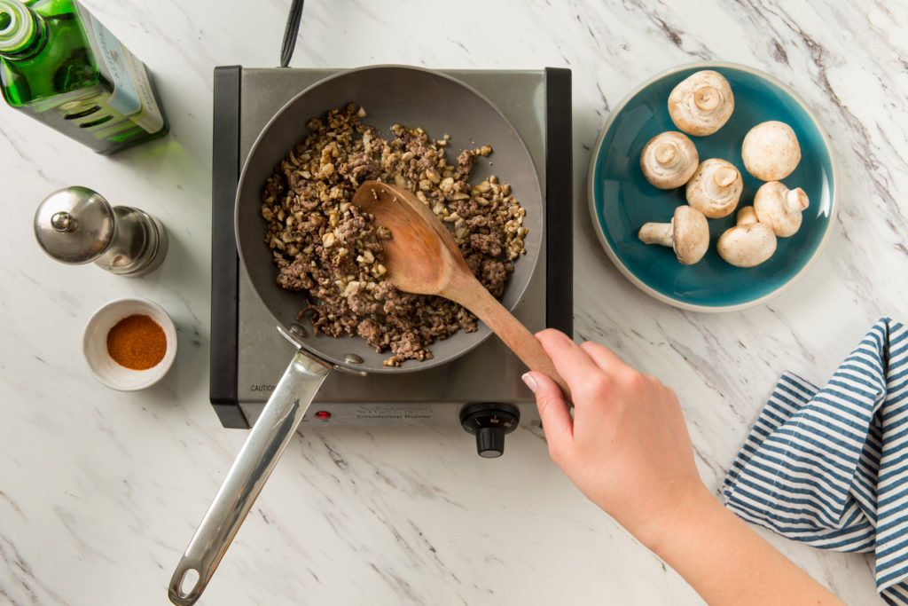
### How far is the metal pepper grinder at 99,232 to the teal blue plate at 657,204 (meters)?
0.444 meters

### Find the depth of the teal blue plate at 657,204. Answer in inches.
25.7 inches

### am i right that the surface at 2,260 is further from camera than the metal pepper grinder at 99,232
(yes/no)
yes

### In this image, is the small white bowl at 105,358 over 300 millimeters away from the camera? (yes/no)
yes

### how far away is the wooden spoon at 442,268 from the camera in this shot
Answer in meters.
0.518 meters

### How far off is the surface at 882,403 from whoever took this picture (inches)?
25.4 inches

